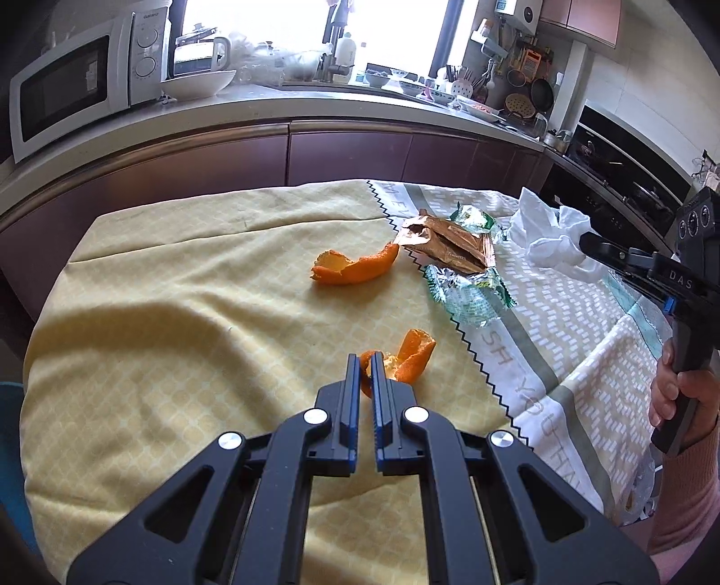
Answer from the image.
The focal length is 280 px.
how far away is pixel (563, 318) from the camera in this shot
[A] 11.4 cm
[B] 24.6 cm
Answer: B
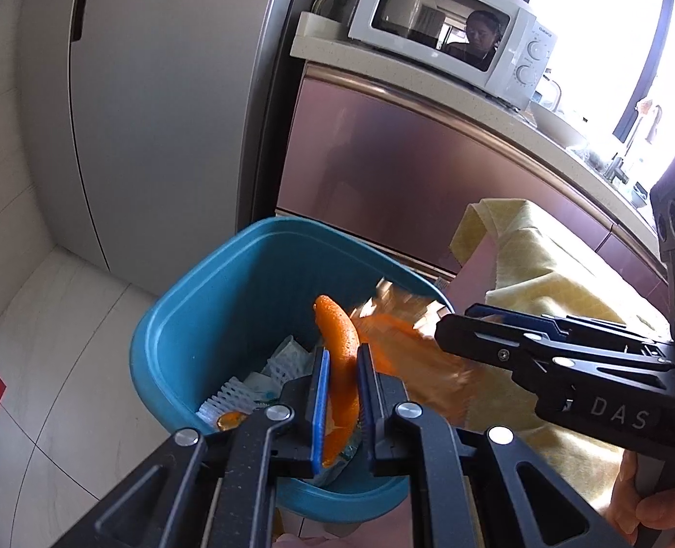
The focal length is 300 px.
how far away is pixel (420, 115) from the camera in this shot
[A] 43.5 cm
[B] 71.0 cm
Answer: A
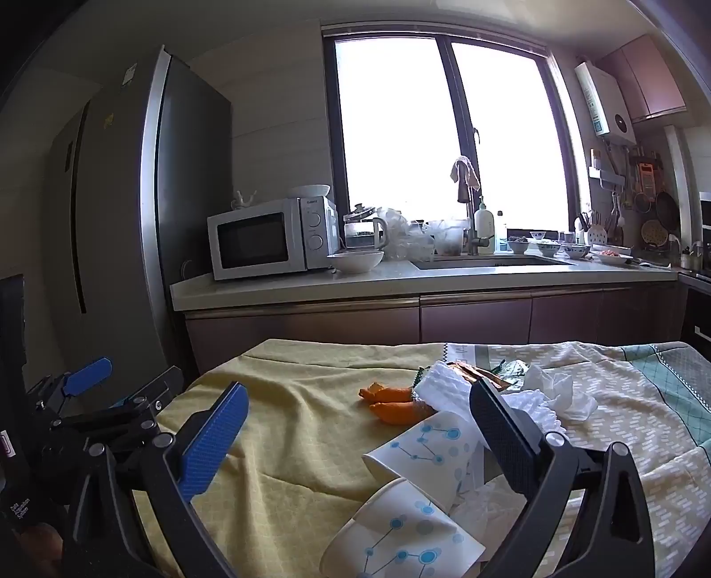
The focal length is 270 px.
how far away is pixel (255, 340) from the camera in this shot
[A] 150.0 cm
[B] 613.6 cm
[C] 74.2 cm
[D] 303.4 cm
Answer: C
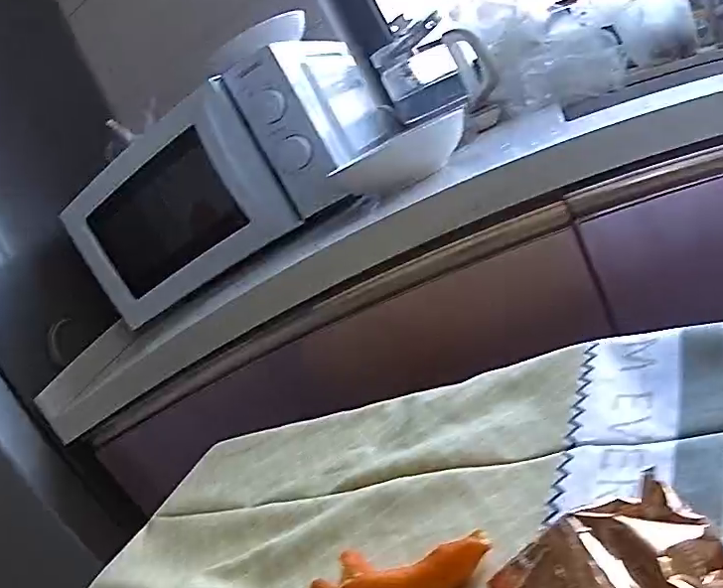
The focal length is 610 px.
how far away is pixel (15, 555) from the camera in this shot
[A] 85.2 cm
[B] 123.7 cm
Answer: A
